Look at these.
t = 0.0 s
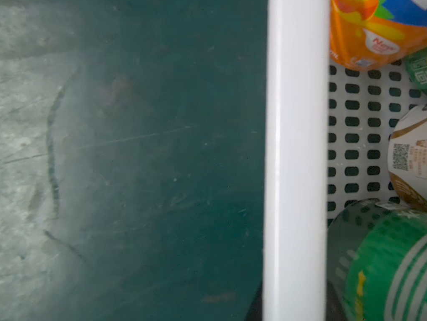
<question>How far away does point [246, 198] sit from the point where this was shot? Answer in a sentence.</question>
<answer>Point [246, 198] sits about 16.8 cm away.</answer>
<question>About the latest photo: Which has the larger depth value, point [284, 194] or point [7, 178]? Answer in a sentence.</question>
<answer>Point [7, 178] is more distant.</answer>
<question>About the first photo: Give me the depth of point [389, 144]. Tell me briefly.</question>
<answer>Close to 15.3 cm.</answer>
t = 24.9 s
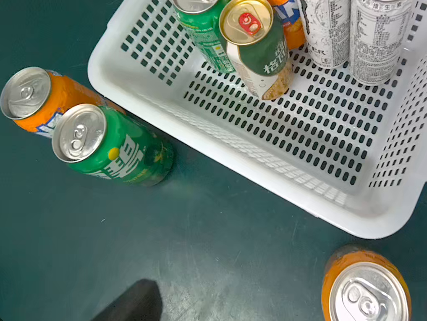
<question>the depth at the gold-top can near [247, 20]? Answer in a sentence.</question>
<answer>It's roughly 26.7 cm from the lens.</answer>
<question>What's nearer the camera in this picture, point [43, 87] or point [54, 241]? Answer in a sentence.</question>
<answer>Point [43, 87] is closer.</answer>
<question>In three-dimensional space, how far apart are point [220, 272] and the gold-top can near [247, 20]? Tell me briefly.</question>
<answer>Best guess: 26.1 cm.</answer>
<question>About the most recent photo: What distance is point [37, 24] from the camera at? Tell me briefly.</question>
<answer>About 56.2 cm from the camera.</answer>
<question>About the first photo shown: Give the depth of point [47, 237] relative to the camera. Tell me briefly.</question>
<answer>Somewhere near 16.5 cm.</answer>
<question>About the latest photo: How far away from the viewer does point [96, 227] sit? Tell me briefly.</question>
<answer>Estimated at 42.3 cm.</answer>
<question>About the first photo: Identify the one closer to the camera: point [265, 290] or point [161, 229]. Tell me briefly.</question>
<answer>Should be point [265, 290].</answer>
